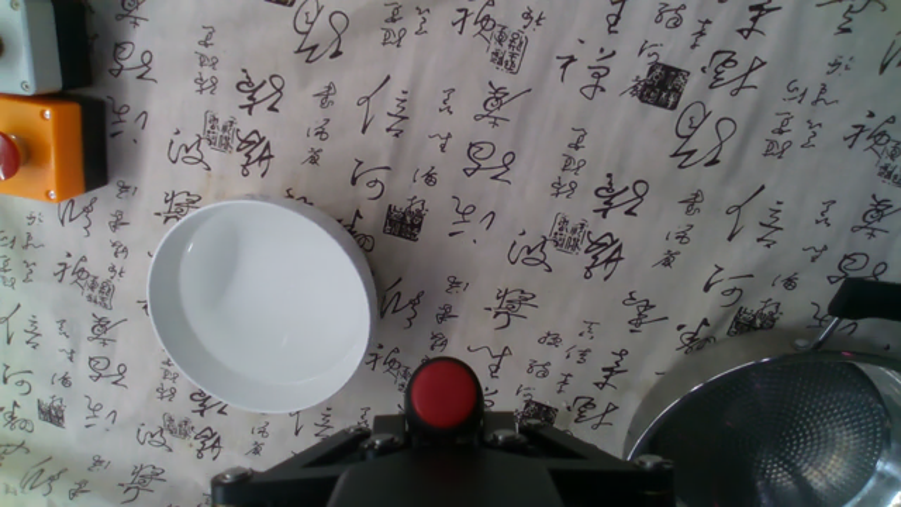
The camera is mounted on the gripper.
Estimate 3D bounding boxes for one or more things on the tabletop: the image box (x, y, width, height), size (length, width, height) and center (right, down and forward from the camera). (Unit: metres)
- white bowl: [148, 200, 228, 213]; [0.192, 0.174, 0.076]; [-0.150, 0.039, 0.542] m

